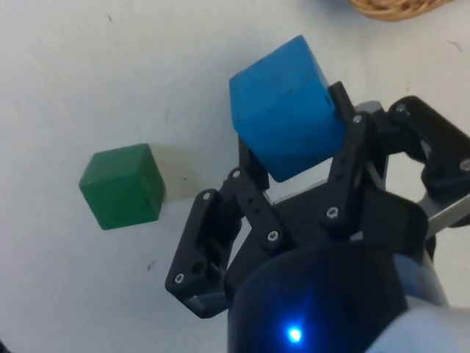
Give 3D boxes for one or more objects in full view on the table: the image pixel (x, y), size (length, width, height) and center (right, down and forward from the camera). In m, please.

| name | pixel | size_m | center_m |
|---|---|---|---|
| green cube | [123, 187] | [0.050, 0.049, 0.051] | [-0.091, 0.006, 0.380] |

